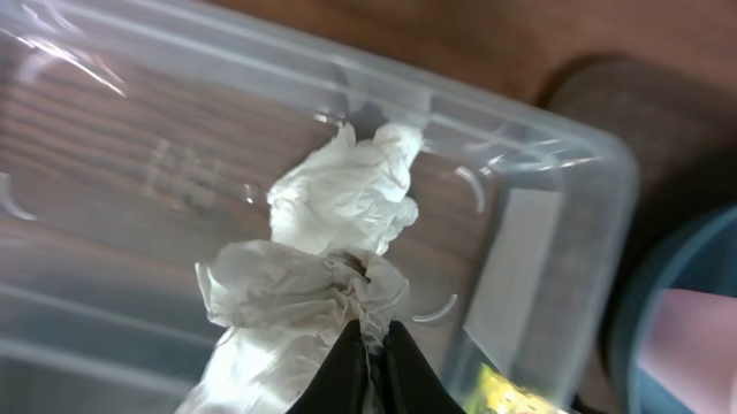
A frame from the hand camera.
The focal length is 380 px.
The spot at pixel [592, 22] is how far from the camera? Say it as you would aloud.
twenty-three centimetres
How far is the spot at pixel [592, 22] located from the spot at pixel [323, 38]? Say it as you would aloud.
seventeen centimetres
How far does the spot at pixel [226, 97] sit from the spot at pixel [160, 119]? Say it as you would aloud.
four centimetres
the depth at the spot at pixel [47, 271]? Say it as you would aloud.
twenty-two centimetres
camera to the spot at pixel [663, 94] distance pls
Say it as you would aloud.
twenty-four centimetres
